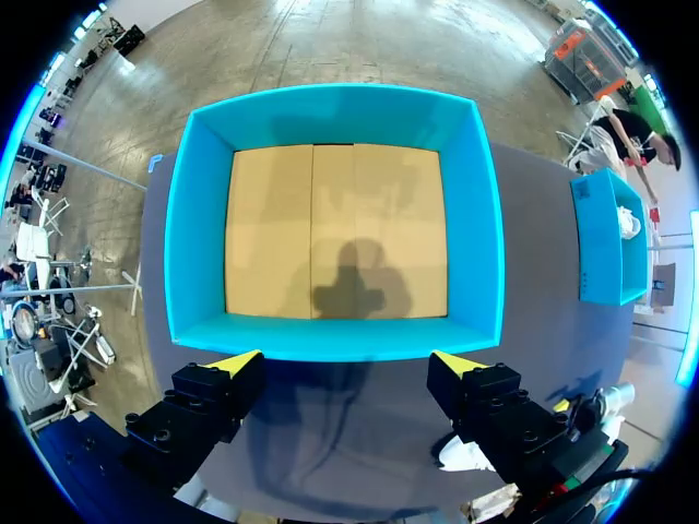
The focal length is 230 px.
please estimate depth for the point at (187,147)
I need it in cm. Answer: approximately 21.1cm
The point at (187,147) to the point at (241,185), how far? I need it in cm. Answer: approximately 13.0cm
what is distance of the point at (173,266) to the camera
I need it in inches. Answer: approximately 8.3in
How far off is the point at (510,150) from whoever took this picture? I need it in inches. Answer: approximately 13.7in
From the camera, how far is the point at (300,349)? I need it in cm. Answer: approximately 21.0cm
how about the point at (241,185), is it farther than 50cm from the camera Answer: no
